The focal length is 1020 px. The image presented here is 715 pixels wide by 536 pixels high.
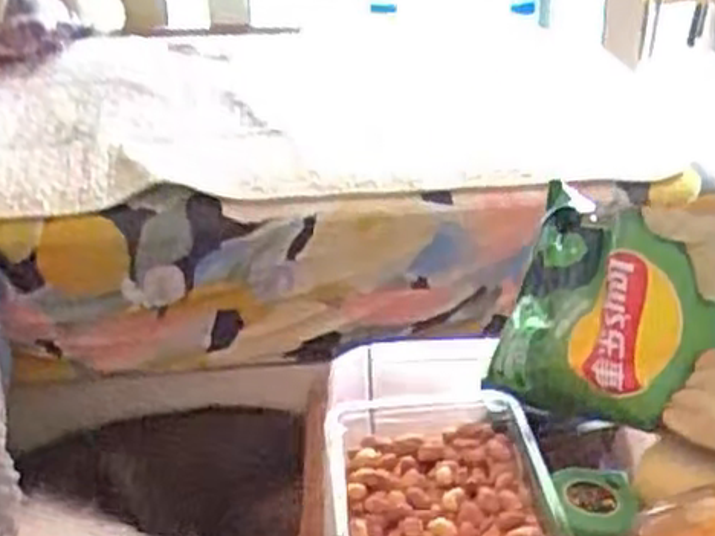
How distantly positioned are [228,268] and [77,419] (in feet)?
0.809

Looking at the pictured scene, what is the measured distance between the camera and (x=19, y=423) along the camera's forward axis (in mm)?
1167

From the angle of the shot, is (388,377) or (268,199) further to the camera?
(268,199)

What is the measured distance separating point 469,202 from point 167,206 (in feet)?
1.106

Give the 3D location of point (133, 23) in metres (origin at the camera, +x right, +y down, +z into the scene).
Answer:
(-0.347, -0.381, 1.690)

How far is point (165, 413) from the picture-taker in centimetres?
119.9

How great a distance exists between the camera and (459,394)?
0.823 meters

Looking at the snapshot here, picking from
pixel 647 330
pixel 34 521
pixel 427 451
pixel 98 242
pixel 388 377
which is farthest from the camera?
pixel 98 242

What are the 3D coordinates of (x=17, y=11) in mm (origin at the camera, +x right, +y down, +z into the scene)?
(-457, -345, 1480)

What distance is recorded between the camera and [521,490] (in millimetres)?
548

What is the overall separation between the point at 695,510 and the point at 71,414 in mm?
845

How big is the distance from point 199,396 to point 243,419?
76 mm

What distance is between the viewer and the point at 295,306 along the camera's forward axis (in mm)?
1168

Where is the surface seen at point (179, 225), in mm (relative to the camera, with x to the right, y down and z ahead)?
(-184, -43, 1105)

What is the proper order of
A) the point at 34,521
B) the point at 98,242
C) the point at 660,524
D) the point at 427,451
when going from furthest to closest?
the point at 98,242 → the point at 34,521 → the point at 427,451 → the point at 660,524

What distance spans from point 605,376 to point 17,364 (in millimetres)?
793

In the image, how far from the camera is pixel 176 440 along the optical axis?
119.1 centimetres

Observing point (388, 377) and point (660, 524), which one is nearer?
point (660, 524)

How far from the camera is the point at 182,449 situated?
1.169 metres

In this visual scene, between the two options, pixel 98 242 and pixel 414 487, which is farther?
pixel 98 242

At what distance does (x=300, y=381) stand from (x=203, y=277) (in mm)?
184

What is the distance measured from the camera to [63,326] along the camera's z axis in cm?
115.0

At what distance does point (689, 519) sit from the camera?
482 mm
